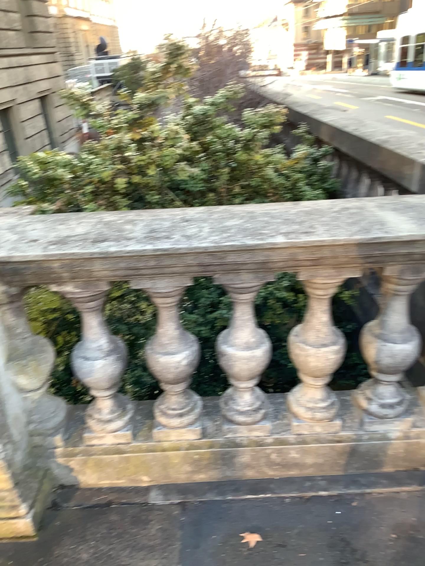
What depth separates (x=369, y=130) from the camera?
3.00m

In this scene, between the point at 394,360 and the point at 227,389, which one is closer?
the point at 394,360

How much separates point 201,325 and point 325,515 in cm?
118

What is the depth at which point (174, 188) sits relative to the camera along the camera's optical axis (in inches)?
98.1

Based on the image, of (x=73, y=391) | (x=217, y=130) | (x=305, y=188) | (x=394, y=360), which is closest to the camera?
(x=394, y=360)

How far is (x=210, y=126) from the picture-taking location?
9.28 feet

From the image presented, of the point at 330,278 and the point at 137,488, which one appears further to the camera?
the point at 137,488

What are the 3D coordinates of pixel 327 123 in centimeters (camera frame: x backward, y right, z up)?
(-354, 88, 116)

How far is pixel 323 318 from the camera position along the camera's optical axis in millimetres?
1723

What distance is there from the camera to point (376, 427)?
1.81m

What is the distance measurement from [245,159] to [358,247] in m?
1.66

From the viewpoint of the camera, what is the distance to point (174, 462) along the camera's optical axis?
6.07ft

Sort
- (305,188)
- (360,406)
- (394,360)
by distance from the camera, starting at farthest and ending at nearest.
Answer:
(305,188)
(360,406)
(394,360)

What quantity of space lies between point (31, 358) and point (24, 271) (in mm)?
399

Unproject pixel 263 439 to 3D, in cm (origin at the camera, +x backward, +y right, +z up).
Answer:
(-182, 20, -63)

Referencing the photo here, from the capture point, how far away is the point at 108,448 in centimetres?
183

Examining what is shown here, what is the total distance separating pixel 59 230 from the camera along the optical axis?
1.46 metres

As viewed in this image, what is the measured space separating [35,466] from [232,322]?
0.92 meters

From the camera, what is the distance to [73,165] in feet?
7.21

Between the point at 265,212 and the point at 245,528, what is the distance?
3.71 ft

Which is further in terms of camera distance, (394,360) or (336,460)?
(336,460)

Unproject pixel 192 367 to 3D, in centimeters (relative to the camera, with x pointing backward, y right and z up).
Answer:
(-174, -7, -34)

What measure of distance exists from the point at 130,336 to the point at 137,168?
933 millimetres
